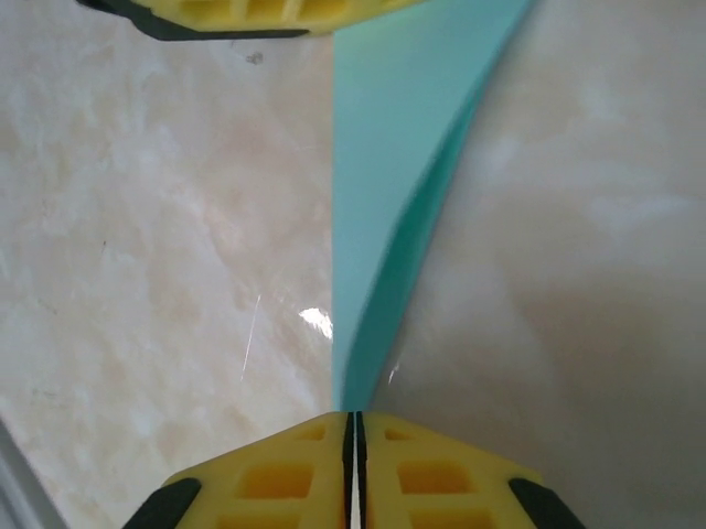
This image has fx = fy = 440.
Range to the point at (594, 381)?

82 mm.

Give me the direct distance from the point at (217, 17) to the point at (92, 377).

Roughly 128 mm in a straight line.

Find which of the point at (92, 377) and the point at (631, 147) lies farther from the camera.

The point at (92, 377) is the farther one.

Depth of the point at (217, 17) from the viewer?

About 90 mm from the camera.

How much distance lies between the point at (594, 381) and the paper near (397, 165), point to point?

It comes to 60 mm.

Compared with the point at (295, 51), is the point at (148, 430) farther from the camera?

yes

Camera-to-paper near (397, 165) range?

Around 99 mm.

